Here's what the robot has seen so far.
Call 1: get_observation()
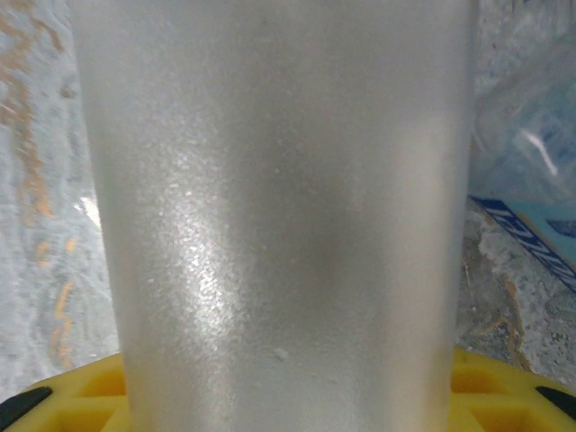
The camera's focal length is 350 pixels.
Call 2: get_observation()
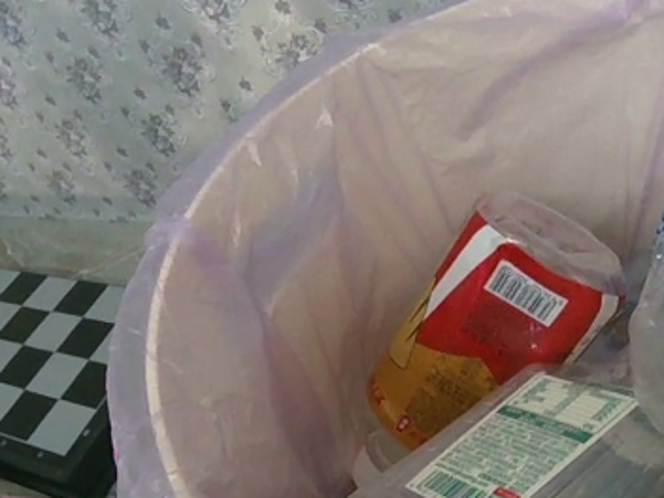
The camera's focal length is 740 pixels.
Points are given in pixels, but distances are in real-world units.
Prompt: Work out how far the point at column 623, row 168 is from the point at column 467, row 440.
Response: 0.163 m

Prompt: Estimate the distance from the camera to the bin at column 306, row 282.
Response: 0.268 m

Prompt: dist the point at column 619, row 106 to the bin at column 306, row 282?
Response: 0.142 m

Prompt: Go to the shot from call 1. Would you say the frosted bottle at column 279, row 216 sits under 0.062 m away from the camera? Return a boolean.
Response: true

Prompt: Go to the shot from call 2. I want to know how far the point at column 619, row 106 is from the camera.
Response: 0.295 m

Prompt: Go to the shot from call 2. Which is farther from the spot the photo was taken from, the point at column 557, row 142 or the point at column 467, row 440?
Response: the point at column 557, row 142

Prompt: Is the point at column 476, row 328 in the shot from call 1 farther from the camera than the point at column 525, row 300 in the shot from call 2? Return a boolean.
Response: false

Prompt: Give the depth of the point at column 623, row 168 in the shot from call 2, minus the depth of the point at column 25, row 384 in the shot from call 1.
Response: 0.195 m

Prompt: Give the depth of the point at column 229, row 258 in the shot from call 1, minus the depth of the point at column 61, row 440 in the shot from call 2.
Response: -0.471 m

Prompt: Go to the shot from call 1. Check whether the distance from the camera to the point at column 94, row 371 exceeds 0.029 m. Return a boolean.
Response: true

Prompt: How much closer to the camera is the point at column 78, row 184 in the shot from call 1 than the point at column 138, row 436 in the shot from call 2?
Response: 0.059 m

